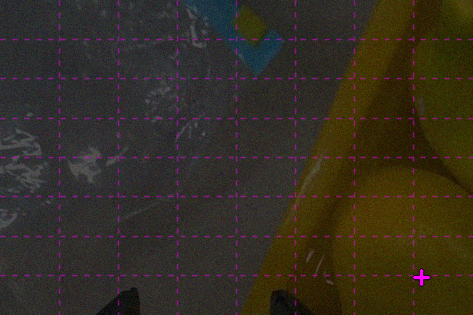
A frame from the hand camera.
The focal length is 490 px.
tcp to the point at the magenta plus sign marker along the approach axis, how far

16 millimeters

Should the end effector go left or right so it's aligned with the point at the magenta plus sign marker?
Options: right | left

right

